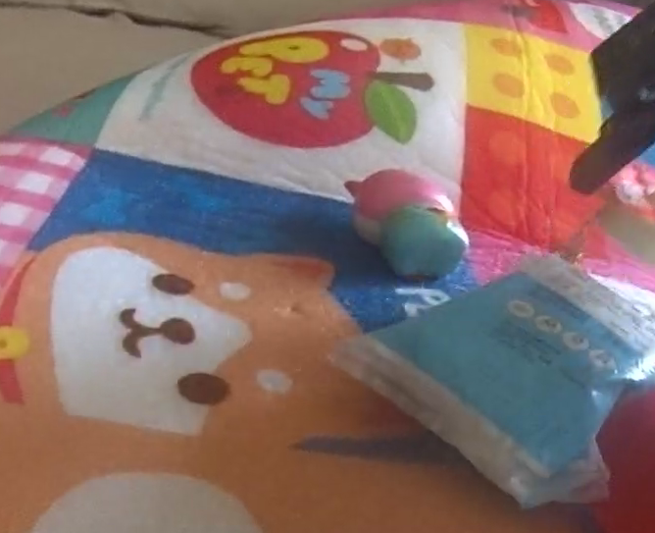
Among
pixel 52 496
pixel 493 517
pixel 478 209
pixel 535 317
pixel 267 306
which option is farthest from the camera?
pixel 478 209

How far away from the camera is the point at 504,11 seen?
0.539 meters

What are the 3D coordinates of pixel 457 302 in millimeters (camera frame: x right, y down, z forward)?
(42, 11, 233)

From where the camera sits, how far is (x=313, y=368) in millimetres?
257

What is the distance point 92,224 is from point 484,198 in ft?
0.728

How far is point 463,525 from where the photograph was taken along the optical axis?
0.199 metres

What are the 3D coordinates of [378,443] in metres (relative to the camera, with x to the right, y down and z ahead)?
(0.016, 0.055, 0.226)

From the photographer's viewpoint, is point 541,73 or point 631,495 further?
point 541,73

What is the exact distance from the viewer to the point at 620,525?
18.9 cm

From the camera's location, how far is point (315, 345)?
10.63 inches

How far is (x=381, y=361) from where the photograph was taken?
0.223 metres

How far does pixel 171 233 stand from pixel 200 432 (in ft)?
0.437

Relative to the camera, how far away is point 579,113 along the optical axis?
474mm

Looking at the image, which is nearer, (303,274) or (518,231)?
(303,274)

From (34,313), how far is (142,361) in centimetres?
4.7

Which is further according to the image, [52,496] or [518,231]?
[518,231]

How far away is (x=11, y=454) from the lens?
7.38 inches

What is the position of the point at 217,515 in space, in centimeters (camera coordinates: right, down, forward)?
(-3.1, 6.4, 18.5)

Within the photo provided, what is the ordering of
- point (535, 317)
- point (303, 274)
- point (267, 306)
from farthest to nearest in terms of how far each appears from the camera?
point (303, 274), point (267, 306), point (535, 317)

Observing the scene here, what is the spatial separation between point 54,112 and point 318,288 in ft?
0.665

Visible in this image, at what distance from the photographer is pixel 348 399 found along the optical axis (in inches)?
9.62

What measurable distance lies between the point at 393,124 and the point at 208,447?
26.6 centimetres

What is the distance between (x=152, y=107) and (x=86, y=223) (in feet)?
0.361
